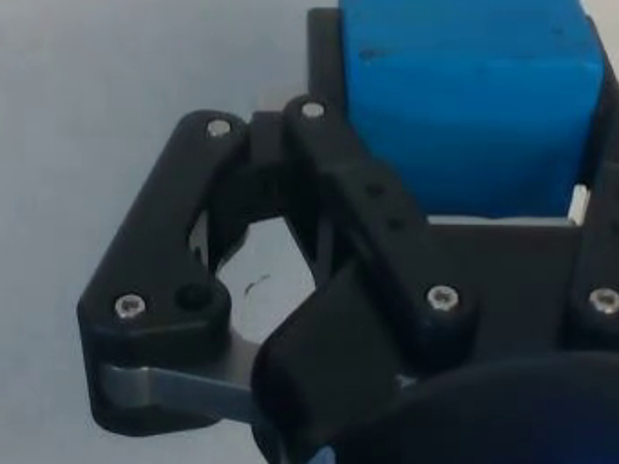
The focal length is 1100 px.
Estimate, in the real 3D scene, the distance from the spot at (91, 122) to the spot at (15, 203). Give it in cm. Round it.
5
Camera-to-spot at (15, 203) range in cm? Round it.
46
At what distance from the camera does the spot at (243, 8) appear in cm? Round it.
40
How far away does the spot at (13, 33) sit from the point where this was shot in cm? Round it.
41
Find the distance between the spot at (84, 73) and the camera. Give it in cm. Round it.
42
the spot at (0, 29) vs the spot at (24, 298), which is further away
spot at (24, 298)
